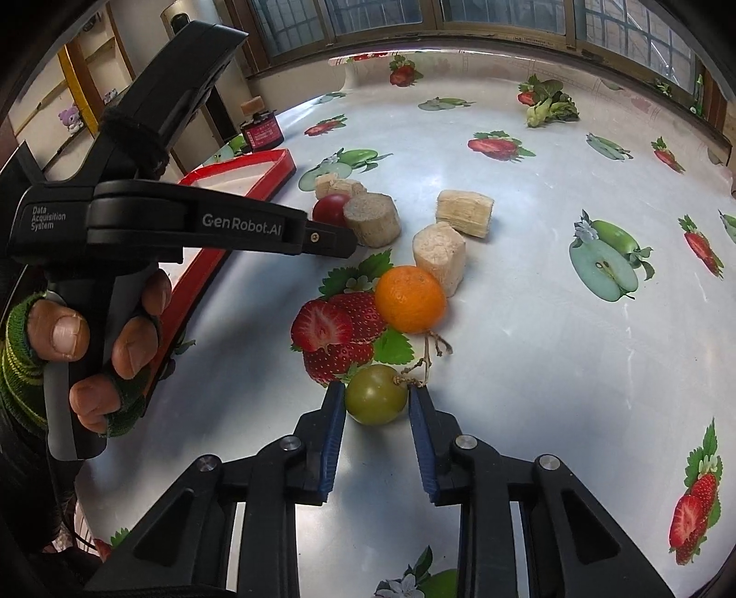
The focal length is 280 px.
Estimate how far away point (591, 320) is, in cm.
13.2
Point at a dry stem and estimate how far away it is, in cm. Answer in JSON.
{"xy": [430, 352], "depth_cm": 14.4}
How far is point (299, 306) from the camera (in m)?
0.18
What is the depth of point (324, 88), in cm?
127.6
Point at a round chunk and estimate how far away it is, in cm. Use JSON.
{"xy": [372, 220], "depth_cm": 16.8}
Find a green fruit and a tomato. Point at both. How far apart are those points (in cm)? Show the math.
Green fruit: at (376, 399), depth ≈ 11.2 cm
Tomato: at (331, 208), depth ≈ 18.7 cm
Offset in the image plane ≈ 11.4 cm
Depth offset = 18.7 − 11.2 = 7.5 cm
Distance = √(offset in the image plane² + depth offset²) = √(11.4² + 7.5²) = 13.6 cm
